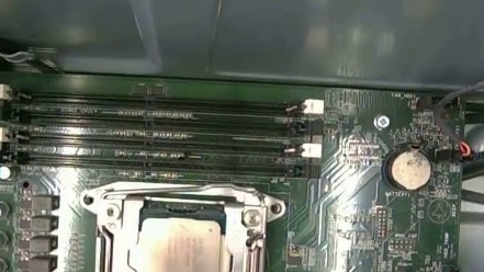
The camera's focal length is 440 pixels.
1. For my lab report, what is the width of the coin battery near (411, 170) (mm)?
about 24 millimeters
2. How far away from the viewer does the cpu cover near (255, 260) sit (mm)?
about 214 millimeters
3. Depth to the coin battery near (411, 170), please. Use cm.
about 21.6 centimeters
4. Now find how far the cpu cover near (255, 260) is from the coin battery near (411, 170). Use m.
about 0.090 meters
